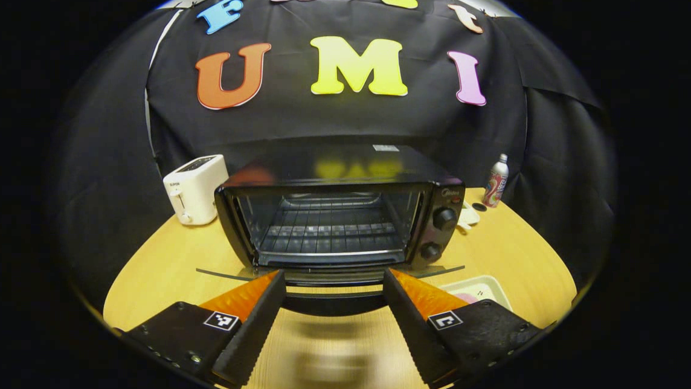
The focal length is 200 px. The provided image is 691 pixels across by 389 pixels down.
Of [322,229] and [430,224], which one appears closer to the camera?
[430,224]

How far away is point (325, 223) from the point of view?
0.352 metres

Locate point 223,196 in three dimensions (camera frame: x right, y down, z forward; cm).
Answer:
(-14.7, 0.2, 19.9)

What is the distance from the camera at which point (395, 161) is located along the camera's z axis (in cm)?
27.1

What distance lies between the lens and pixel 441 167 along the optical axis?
0.820 feet

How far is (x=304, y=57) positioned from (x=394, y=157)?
509 mm

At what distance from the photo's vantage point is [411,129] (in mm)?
591

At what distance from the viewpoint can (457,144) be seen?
0.623 meters

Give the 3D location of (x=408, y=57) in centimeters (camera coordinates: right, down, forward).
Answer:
(22.8, -54.3, 48.5)

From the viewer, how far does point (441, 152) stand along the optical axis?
631 millimetres

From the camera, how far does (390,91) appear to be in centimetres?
53.5

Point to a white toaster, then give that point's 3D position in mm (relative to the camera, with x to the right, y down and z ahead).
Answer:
(195, 189), at (-345, -14, 346)

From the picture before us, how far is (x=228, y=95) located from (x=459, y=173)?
913mm

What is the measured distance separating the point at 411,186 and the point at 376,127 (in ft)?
1.448

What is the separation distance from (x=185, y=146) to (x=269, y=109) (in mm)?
368

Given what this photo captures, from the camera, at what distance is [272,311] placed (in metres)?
0.099

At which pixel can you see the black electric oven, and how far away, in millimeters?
(340, 178), 209 millimeters

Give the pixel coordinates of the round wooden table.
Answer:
[522, 244]

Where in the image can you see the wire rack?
(328, 233)

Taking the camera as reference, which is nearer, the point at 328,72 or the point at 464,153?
the point at 328,72

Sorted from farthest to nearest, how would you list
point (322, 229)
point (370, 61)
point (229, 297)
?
point (370, 61) > point (322, 229) > point (229, 297)
